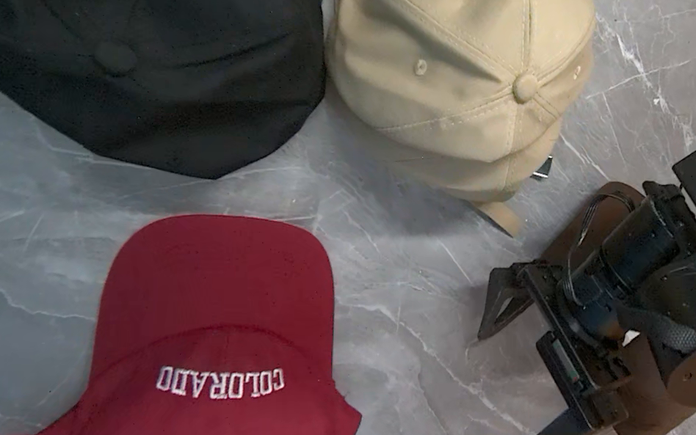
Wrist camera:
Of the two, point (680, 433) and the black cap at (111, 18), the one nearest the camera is the black cap at (111, 18).
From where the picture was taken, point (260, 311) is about 16 inches away.
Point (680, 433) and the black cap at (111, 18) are 30 inches apart.
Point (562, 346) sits 13 inches from the camera.
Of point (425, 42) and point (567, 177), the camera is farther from point (567, 177).
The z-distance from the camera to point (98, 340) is 16 inches.
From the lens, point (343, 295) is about 18 inches away.
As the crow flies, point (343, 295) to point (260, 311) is 3 inches.
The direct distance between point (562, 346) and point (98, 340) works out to 13 inches.
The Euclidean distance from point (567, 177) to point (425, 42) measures 10 inches.
